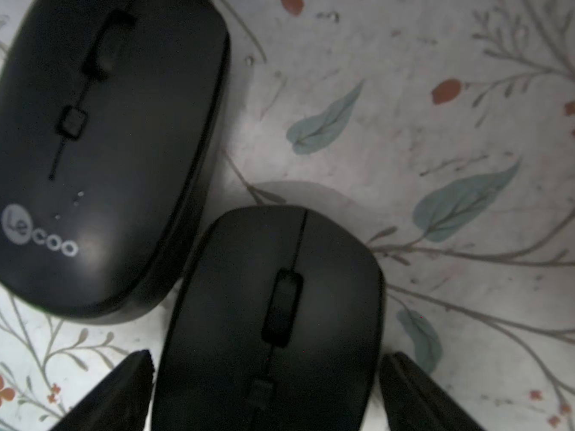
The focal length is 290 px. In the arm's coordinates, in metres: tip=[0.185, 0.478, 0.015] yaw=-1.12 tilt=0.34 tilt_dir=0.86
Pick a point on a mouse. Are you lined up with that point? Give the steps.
Mouse: at (266, 374)
Where the gripper would land: (271, 367)
Error right in the image ≈ 0.001 m
Error up in the image ≈ 0.013 m (measured parallel to the ground, though from here the point appears below the landing spot)
Image right, in the arm's axes = (cos(yaw), sin(yaw)) = (cos(-1.12), sin(-1.12)) = (0.436, -0.900)
Image up, in the arm's axes = (-sin(yaw), cos(yaw)) = (0.900, 0.436)
Move = error right * image right + error up * image up = 0.001 * (0.436, -0.900) + 0.013 * (0.900, 0.436) = (0.012, 0.005) m
Target = tip + move = (0.185, 0.478) + (0.012, 0.005) = (0.197, 0.483) m
Distance to move = sqrt(0.012^2 + 0.005^2) = 0.013 m
Lined up (within 0.02 m)? 0.013 < 0.02, so yes
